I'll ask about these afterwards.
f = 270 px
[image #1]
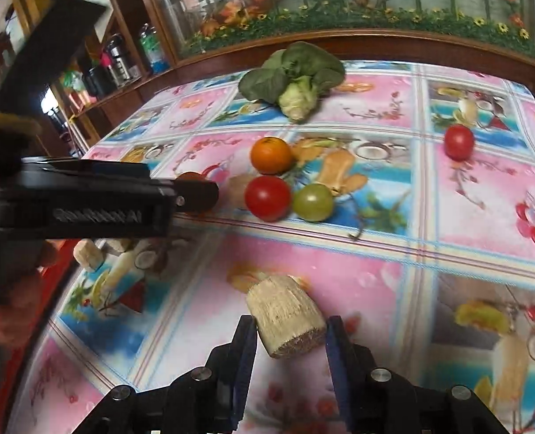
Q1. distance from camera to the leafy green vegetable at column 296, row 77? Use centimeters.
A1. 28.2 cm

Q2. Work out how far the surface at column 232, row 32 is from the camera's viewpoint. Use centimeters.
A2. 105.6 cm

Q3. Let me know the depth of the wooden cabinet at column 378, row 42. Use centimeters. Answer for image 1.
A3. 82.9 cm

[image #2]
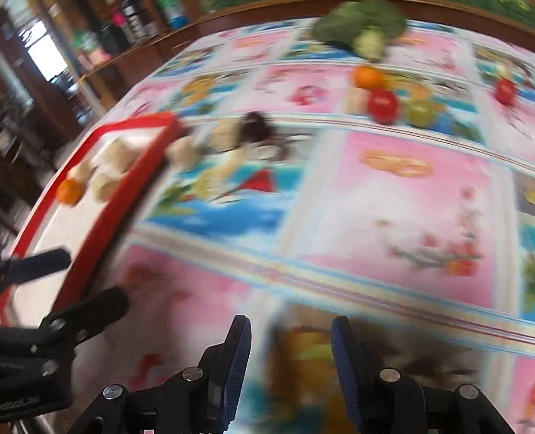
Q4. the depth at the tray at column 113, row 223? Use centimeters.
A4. 20.8 cm

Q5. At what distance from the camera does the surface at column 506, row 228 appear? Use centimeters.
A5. 12.7 cm

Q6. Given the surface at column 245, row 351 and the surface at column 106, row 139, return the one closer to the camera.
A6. the surface at column 245, row 351

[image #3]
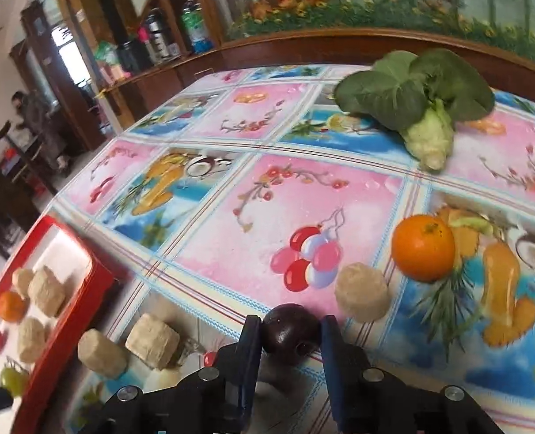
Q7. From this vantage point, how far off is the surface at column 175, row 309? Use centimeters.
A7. 14.9 cm

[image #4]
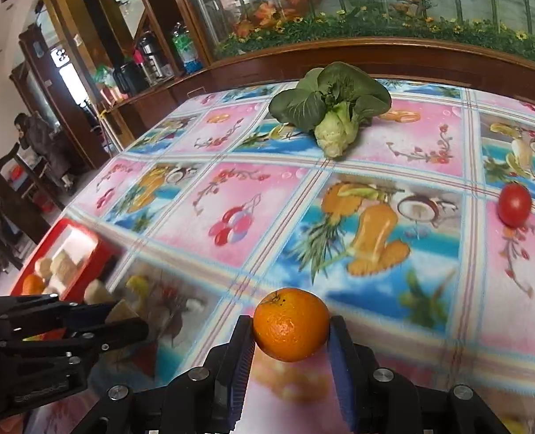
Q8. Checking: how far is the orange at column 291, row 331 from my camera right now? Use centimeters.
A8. 10.1 cm

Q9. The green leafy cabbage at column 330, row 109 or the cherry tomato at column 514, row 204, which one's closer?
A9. the cherry tomato

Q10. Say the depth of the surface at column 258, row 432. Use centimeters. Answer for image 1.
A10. 9.9 cm

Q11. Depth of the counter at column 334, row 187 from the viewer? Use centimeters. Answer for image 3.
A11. 18.6 cm

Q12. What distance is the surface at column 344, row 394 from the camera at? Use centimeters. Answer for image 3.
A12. 6.5 cm

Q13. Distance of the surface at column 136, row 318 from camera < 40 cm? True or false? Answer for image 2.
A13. true

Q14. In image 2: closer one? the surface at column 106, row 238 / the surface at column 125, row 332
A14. the surface at column 125, row 332

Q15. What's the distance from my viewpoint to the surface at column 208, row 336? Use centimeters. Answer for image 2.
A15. 14.4 cm

